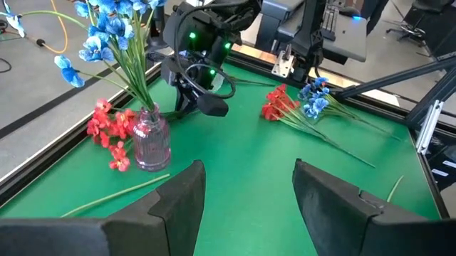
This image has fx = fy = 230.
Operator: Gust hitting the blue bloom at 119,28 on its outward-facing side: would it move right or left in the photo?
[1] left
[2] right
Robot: 2
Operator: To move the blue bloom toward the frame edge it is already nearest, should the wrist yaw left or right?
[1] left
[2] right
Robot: 2
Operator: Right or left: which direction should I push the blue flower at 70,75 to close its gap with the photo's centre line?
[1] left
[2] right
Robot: 2
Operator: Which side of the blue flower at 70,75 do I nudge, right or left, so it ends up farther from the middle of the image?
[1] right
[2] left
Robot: 1
